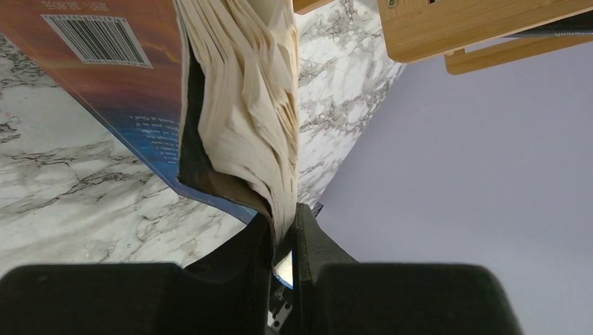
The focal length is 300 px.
[request] What distance is there between point x=209, y=241 and point x=563, y=303 in cm?
[reply] 75.5cm
[request] How far into the scene is point x=563, y=303, counting from the camera in cm?
[reply] 64.8cm
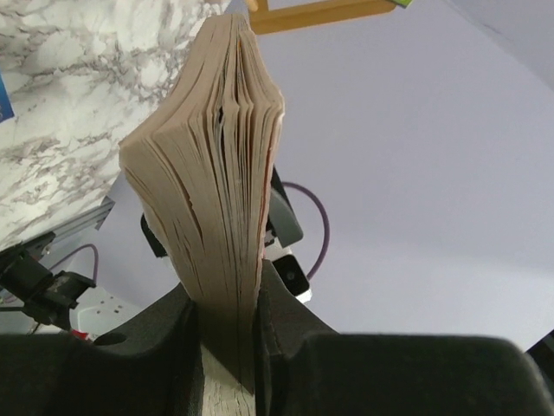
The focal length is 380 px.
[request] What distance is there between point x=453, y=58 and point x=282, y=57 in cm?
[reply] 32.2cm
[request] How far into the scene is point x=33, y=201, counting from the camera in cm?
[reply] 52.6cm
